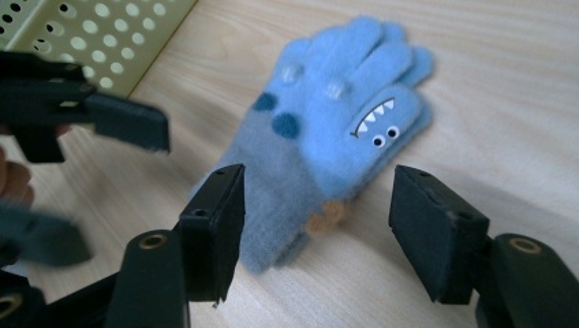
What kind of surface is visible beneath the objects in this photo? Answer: The objects are on a pale surface with a wood-grain appearance.
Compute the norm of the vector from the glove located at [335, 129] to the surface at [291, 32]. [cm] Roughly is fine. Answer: 9 centimetres
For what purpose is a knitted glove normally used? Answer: Keeping the hands warm.
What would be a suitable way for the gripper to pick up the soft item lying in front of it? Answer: Pinch the fabric gently.
